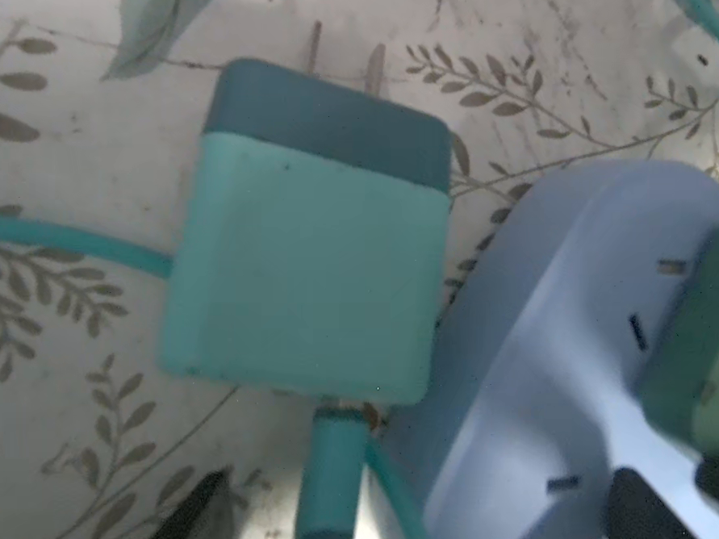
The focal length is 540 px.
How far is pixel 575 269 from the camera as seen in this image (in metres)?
0.09

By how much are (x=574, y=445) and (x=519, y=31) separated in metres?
0.09

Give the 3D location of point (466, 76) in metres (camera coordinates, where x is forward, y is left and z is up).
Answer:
(0.119, -0.025, 0.042)

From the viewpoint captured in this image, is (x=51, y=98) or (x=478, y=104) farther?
(x=478, y=104)

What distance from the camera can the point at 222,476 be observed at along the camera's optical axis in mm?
99

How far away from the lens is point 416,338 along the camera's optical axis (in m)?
0.09

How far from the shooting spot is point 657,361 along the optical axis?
9.7cm

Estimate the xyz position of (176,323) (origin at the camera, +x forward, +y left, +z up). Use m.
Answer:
(0.080, 0.025, -0.006)

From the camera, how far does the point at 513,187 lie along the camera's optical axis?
0.12 metres

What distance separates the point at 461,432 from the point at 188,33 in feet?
0.28

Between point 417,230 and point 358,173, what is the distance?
0.042 feet

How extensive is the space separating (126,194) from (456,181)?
6.6 cm

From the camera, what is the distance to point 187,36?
0.340 feet

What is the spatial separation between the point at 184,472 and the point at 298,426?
22 mm

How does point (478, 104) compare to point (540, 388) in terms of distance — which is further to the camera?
point (478, 104)

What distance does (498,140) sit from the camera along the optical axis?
122 mm

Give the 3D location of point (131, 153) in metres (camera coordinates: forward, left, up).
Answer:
(0.104, 0.041, 0.021)

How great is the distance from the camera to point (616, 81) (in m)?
0.13

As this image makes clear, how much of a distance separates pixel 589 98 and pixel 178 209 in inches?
3.86

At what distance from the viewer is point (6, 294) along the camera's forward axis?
0.10 meters

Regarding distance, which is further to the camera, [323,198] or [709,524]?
[709,524]
